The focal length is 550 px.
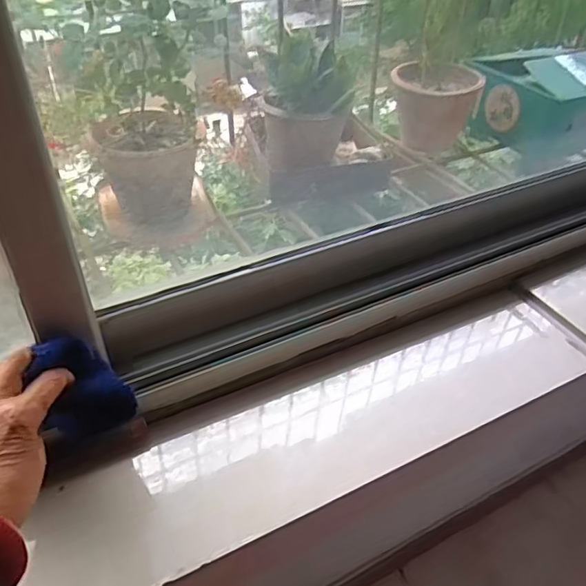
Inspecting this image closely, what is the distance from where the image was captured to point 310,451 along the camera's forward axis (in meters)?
0.501

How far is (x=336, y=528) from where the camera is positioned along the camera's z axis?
3.998 feet

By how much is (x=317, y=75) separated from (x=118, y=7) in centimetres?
34.1

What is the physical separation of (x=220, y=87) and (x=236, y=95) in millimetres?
24

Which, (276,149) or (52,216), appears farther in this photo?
(276,149)

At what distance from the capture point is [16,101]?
31.3cm

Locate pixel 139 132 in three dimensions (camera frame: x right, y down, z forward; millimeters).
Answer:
(-243, -255, 865)

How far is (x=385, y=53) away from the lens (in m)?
1.128

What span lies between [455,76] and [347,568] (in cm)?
104.7

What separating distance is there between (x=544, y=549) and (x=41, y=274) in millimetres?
1282

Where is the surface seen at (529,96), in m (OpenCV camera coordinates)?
(0.457, -0.379, 1.054)

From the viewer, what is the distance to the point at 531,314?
0.642 metres

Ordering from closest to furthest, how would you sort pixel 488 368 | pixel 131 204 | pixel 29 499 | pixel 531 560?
1. pixel 29 499
2. pixel 488 368
3. pixel 131 204
4. pixel 531 560

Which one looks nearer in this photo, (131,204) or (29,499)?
(29,499)

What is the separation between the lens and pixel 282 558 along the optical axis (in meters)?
1.155

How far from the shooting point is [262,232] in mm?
945

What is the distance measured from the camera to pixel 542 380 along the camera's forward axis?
581mm

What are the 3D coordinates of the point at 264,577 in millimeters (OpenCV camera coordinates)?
(-59, 586, 1124)

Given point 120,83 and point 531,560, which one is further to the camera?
point 531,560

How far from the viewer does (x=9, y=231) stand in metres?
0.360

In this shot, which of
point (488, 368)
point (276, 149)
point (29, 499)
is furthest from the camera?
point (276, 149)

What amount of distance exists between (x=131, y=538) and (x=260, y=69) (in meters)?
0.770

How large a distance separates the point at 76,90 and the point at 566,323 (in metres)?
0.711
